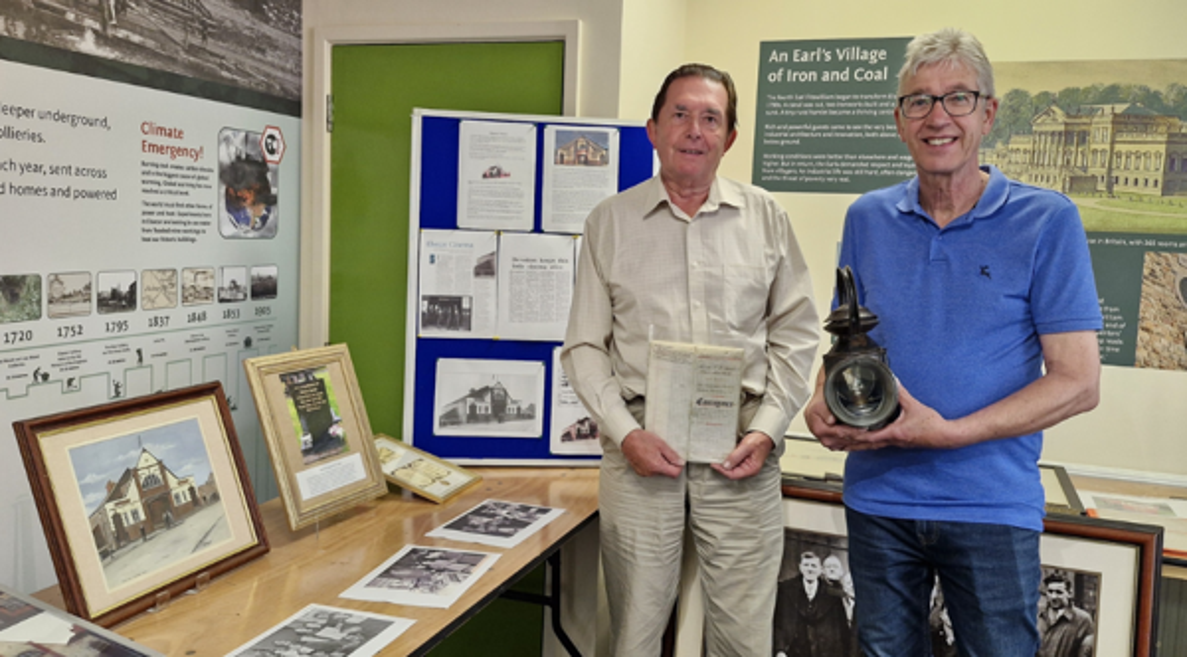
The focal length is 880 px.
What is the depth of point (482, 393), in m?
2.572
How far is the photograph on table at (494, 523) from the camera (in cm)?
212.3
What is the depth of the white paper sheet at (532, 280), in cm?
253.9
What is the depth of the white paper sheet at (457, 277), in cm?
253.1
